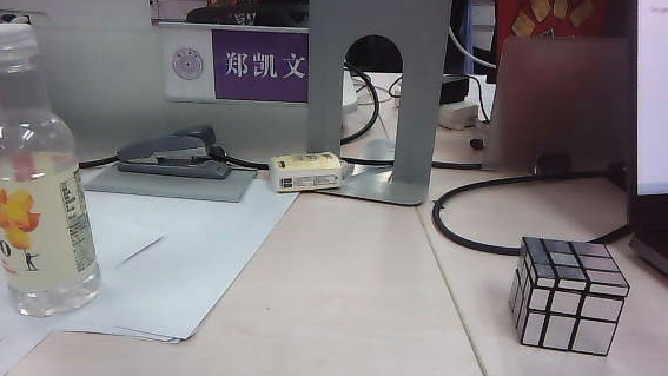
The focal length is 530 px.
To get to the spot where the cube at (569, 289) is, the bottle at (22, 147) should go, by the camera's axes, 35.6 cm right, 9.2 cm down and 0.3 cm forward.
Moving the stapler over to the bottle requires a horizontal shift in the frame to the left.
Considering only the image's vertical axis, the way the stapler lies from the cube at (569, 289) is up.
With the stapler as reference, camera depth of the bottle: closer.
